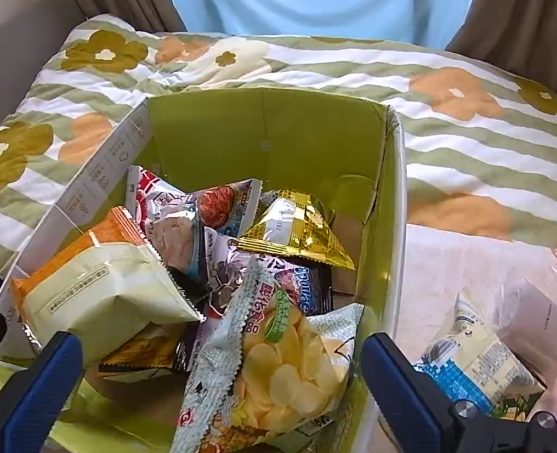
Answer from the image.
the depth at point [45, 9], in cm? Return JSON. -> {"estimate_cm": 91.3}
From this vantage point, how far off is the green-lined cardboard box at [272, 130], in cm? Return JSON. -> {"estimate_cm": 32.1}
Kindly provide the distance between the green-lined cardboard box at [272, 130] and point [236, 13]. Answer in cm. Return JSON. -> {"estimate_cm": 128.4}
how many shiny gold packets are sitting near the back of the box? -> just one
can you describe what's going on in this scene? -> an open cardboard box with a green inside is holding a bunch of packaged snacks. it's on a bed with striped, flowery bedding, and a few more packages lie off to the right. the dark tips of a gripper poke in from the bottom corners.
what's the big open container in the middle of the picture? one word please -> box
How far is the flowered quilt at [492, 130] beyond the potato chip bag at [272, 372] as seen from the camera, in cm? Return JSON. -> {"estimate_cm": 56.7}
